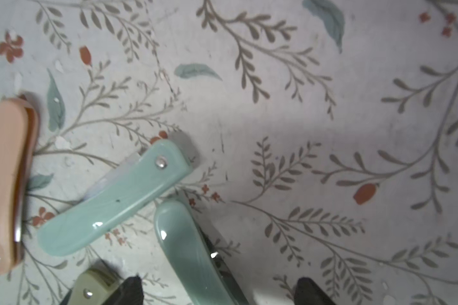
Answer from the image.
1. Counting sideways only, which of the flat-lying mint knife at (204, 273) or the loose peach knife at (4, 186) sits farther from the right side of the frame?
the loose peach knife
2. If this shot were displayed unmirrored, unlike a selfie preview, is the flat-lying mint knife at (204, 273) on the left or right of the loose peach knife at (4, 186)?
right
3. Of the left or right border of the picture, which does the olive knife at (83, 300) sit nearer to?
left
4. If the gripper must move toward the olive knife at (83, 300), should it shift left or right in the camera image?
left
